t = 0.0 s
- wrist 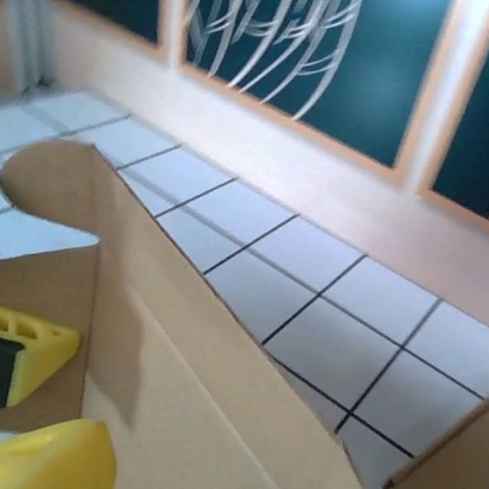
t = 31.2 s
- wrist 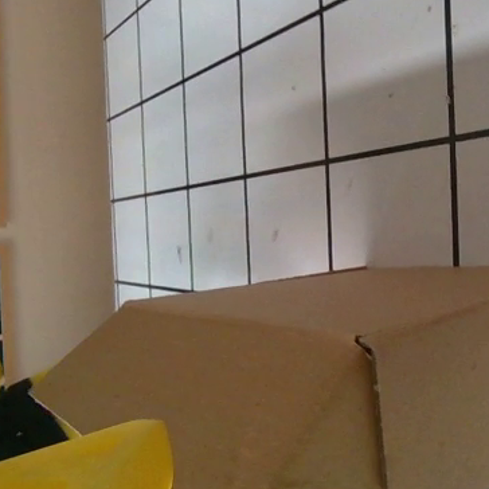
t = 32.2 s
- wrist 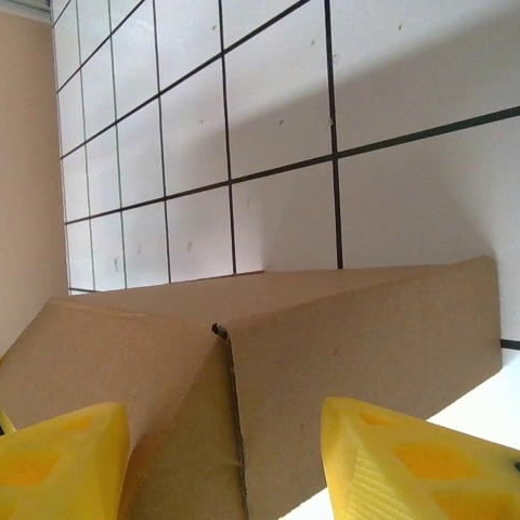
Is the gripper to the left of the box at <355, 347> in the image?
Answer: yes
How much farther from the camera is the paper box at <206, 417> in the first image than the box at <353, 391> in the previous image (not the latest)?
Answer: 0.078 m
